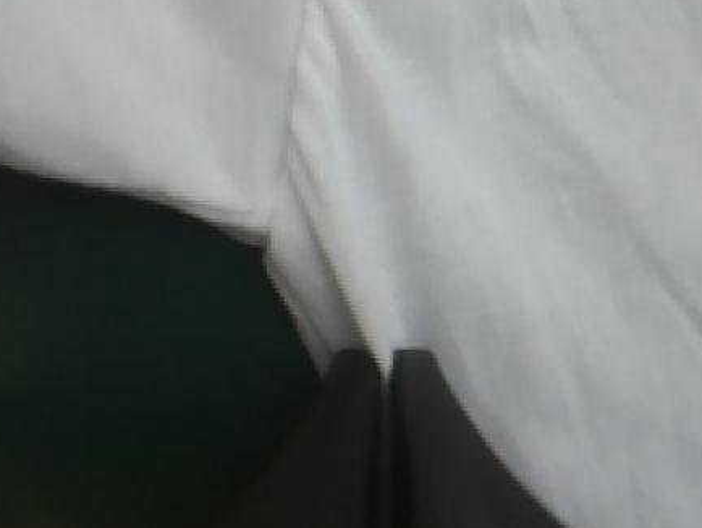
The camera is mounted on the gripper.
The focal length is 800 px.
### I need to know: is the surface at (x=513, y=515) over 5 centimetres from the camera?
Yes.

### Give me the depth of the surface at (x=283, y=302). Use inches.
Roughly 4.8 inches from the viewpoint.

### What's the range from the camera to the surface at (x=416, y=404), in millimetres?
99 millimetres, roughly.

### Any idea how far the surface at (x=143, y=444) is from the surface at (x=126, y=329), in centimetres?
1.7 centimetres or so.

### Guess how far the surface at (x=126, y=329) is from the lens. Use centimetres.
11.8 centimetres.

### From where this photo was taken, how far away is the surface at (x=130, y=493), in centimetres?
The camera is 12.0 centimetres from the surface at (x=130, y=493).

